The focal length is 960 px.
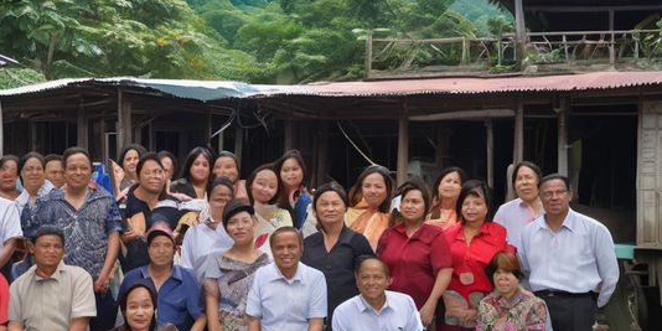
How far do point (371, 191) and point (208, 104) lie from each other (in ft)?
30.2

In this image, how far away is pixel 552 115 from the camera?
46.4 ft

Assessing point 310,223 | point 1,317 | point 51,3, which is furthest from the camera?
point 51,3

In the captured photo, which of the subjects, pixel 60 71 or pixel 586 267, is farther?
pixel 60 71

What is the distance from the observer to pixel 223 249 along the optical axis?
5412 millimetres

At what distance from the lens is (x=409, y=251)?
543 centimetres

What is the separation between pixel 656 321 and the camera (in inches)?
530

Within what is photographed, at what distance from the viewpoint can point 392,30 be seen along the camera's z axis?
29514 millimetres

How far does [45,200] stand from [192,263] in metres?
0.96

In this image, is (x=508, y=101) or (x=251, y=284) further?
(x=508, y=101)

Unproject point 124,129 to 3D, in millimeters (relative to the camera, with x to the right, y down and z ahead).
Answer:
(-2942, -519, 13566)

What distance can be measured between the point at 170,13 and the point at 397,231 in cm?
2073

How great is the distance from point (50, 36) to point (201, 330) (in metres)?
17.0

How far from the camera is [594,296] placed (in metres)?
5.50

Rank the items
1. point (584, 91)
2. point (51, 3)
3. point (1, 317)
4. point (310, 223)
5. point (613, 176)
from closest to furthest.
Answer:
point (1, 317)
point (310, 223)
point (584, 91)
point (613, 176)
point (51, 3)

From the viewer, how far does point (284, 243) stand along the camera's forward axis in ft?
15.7

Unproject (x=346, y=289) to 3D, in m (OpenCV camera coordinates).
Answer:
(0.08, 0.67, 5.25)

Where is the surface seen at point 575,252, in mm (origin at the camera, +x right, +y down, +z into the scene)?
(1323, 477, 5444)

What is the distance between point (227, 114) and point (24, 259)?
34.1 feet

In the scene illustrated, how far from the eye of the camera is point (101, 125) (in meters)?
15.2

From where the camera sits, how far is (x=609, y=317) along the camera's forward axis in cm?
1251

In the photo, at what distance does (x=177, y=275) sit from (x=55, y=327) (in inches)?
28.2

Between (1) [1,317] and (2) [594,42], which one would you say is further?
(2) [594,42]
